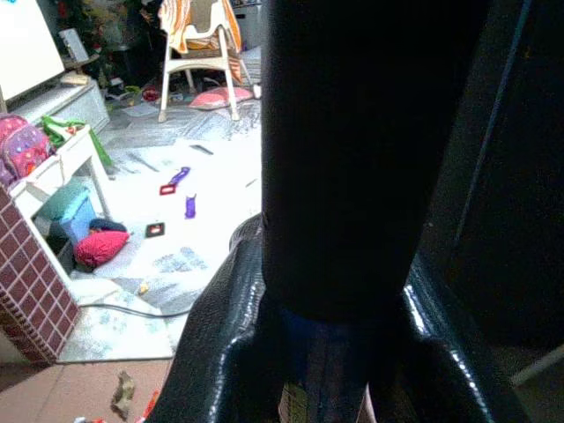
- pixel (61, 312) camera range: 1.031m
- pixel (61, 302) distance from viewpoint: 1.035m
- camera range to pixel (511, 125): 0.639m
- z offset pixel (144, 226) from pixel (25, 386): 0.525m
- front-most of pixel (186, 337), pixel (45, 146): pixel (186, 337)
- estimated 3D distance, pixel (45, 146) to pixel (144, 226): 0.485m
